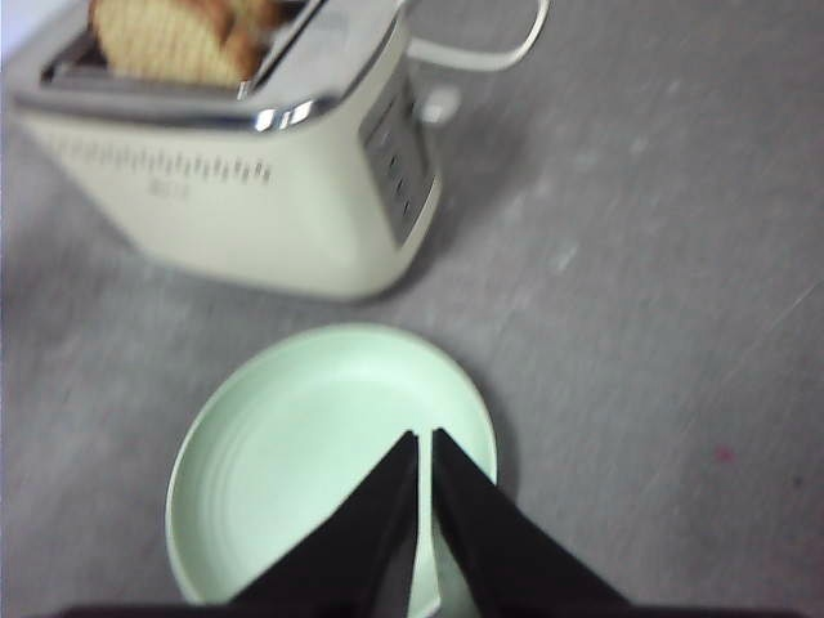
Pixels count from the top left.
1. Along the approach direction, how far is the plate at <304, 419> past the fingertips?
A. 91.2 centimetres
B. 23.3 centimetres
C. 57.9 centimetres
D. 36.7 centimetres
B
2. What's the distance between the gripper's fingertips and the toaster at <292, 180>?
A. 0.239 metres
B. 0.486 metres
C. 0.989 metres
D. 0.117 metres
A
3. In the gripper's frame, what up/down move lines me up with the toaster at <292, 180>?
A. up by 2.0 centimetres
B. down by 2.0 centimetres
A
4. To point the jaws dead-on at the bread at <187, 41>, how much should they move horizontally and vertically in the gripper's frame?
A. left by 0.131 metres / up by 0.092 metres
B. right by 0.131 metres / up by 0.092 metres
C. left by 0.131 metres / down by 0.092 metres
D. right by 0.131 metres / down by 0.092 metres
A
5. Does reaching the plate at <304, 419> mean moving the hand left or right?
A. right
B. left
B
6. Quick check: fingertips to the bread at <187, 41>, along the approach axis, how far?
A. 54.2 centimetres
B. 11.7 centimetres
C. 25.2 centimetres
C
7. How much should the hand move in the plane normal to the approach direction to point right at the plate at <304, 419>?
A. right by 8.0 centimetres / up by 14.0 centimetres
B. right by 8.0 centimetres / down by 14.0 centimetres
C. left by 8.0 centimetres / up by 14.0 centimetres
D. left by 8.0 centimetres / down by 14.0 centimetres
D
